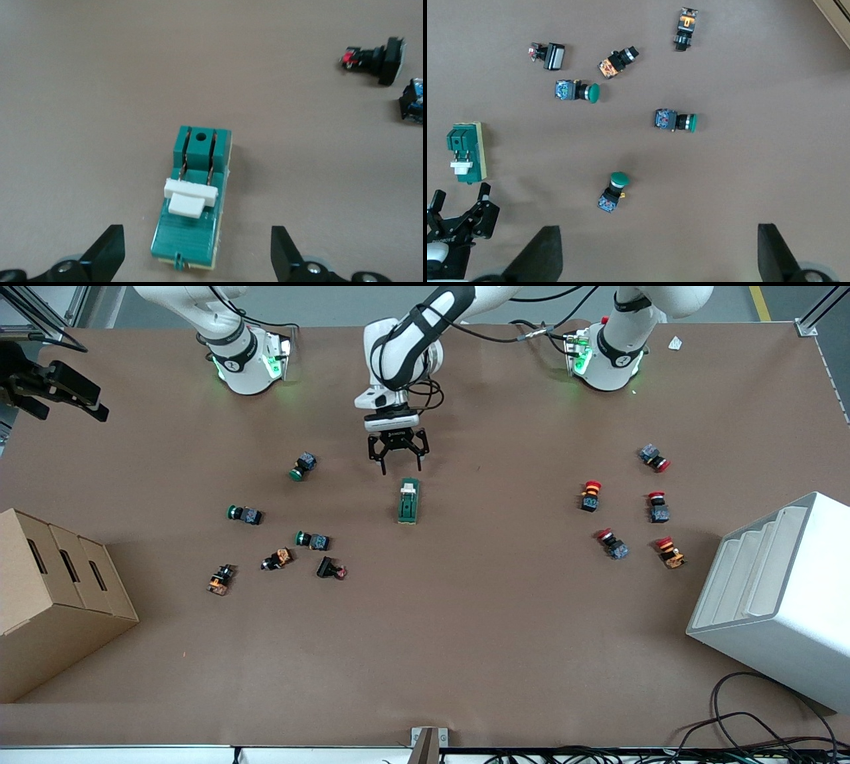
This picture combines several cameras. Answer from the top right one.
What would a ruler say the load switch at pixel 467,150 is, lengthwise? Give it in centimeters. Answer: 12.3 cm
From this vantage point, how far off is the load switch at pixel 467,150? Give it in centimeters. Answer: 65.2 cm
